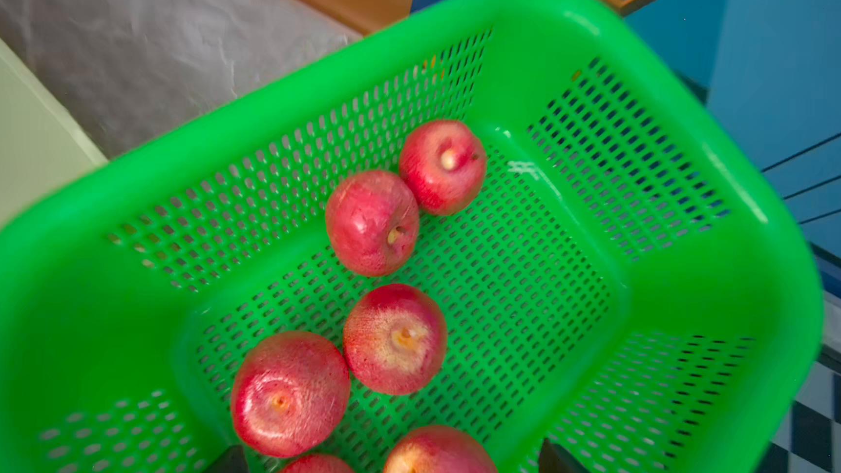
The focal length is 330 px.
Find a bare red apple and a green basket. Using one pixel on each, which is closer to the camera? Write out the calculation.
Bare red apple: pixel (289, 399), depth ≈ 16.5 cm
Green basket: pixel (621, 279), depth ≈ 27.4 cm
Depths: 16.5 < 27.4
Closer to the camera: bare red apple
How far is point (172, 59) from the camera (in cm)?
26.1
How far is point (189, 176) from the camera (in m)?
0.149
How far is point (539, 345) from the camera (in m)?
0.250
